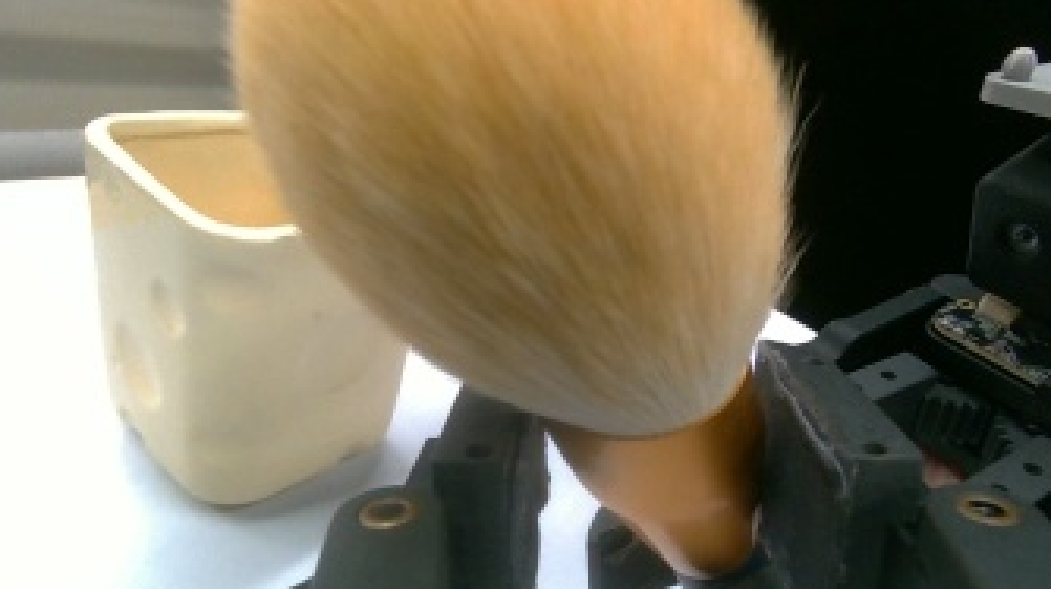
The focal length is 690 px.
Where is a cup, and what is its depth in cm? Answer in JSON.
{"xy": [228, 357], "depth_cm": 19.3}
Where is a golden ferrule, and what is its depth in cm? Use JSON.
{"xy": [671, 483], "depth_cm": 10.1}
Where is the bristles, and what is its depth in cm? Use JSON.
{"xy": [545, 181], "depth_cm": 5.3}
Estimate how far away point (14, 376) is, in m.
0.251
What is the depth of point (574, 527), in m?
0.277
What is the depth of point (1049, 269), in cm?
14.2
